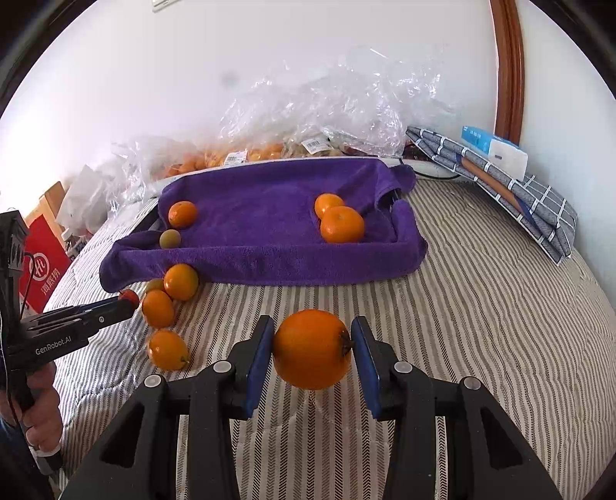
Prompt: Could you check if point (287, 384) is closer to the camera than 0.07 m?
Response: No

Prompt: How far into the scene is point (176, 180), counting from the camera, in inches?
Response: Roughly 13.3 in

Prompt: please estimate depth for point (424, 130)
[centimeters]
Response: Roughly 31.2 cm

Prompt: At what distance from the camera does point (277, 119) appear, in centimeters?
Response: Roughly 41.3 cm

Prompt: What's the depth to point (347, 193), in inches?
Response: Roughly 11.6 in

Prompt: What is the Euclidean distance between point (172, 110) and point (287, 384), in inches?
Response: Roughly 24.2 in

